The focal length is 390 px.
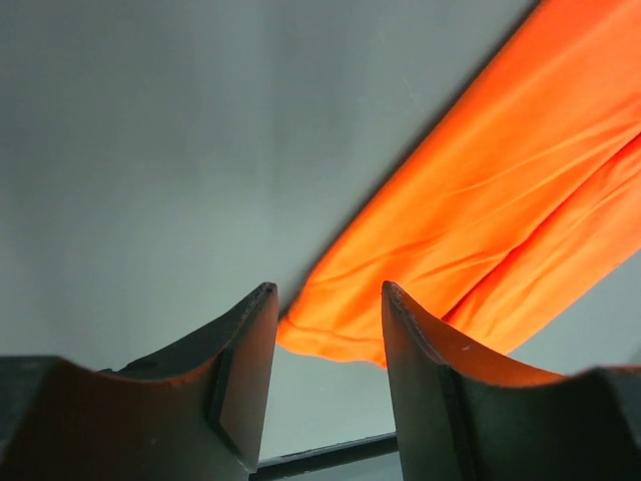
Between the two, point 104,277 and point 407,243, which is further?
point 407,243

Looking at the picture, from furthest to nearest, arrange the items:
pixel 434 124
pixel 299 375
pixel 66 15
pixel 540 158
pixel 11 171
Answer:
pixel 299 375
pixel 540 158
pixel 434 124
pixel 11 171
pixel 66 15

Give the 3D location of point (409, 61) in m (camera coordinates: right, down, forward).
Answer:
(0.035, -0.075, 0.162)

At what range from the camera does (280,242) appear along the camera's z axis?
0.660 feet

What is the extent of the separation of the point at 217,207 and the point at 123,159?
0.141 feet

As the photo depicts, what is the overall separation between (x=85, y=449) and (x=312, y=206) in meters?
0.16

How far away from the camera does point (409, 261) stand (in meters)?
0.23

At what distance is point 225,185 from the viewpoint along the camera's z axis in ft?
0.57

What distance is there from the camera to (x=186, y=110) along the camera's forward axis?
0.492 feet

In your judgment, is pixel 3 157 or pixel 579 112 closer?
pixel 3 157

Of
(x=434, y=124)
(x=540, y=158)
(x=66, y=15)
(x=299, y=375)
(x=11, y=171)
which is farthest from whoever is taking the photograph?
(x=299, y=375)

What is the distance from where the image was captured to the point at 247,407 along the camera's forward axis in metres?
0.10

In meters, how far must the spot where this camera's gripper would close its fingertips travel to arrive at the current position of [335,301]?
0.09

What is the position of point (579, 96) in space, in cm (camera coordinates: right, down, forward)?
(12.6, -7.2, 19.2)

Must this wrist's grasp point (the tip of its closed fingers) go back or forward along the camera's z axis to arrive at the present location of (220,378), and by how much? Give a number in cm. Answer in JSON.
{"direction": "back", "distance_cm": 7.4}

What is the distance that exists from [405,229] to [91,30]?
16.3 cm

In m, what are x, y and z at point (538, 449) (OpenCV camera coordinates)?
(0.024, 0.023, 0.043)

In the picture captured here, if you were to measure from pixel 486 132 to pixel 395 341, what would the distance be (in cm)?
12.5

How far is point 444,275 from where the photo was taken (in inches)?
9.76

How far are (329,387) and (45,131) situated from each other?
0.799 ft

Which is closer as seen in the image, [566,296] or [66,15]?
[66,15]

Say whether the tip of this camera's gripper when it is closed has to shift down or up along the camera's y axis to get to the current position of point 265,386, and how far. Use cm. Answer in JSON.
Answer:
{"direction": "down", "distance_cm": 2.7}

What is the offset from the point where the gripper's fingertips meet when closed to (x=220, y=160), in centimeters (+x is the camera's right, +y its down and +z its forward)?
(-4.5, -5.3, 1.6)

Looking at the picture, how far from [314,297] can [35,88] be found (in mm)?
159

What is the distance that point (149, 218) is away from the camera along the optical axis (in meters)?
0.17

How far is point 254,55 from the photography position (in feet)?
0.48

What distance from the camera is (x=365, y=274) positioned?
0.750ft
